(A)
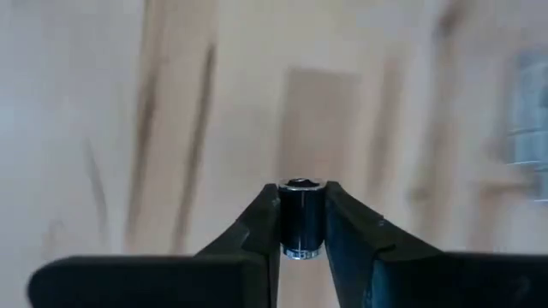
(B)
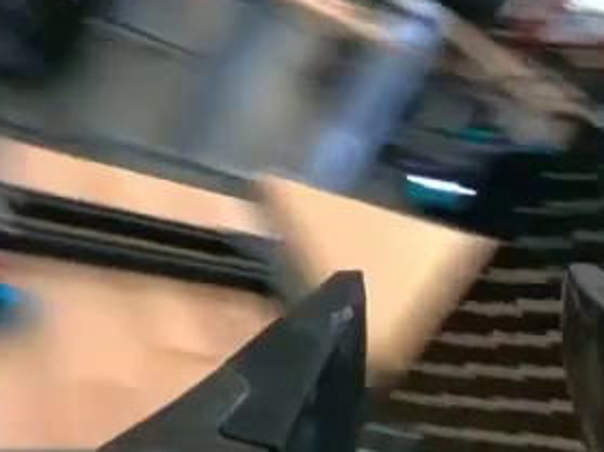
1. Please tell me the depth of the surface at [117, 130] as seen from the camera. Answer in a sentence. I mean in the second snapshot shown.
The camera is 2495 mm from the surface at [117, 130].
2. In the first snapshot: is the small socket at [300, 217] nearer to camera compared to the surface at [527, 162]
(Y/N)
Y.
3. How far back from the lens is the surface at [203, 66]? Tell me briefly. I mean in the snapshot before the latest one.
Depth: 166 mm.
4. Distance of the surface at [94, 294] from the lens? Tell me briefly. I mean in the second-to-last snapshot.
About 36 mm.
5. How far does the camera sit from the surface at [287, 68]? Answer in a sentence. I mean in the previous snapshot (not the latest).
I'd say 168 mm.
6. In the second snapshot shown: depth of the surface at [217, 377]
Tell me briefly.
Close to 73 mm.
